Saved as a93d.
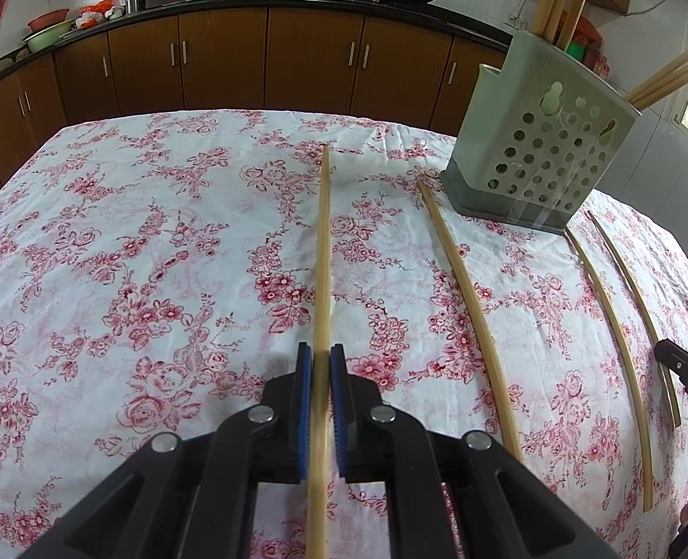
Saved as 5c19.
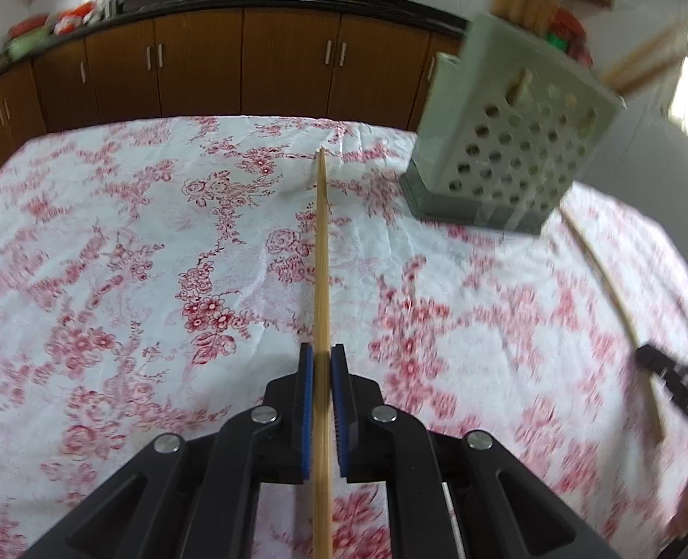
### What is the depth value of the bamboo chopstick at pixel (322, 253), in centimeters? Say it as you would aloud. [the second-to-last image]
seventeen centimetres

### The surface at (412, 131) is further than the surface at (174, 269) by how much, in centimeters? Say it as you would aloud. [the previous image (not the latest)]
sixteen centimetres

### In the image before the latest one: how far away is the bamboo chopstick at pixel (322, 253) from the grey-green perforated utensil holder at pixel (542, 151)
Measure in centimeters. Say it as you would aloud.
seventeen centimetres

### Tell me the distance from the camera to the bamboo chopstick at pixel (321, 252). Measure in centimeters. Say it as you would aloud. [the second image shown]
seventeen centimetres

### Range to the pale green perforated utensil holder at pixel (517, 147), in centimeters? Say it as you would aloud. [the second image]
seventeen centimetres

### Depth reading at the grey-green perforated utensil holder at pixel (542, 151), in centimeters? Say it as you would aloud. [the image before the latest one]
eighteen centimetres

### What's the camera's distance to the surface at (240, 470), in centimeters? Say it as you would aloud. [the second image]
six centimetres

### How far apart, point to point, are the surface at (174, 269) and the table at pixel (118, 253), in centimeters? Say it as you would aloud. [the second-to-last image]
four centimetres

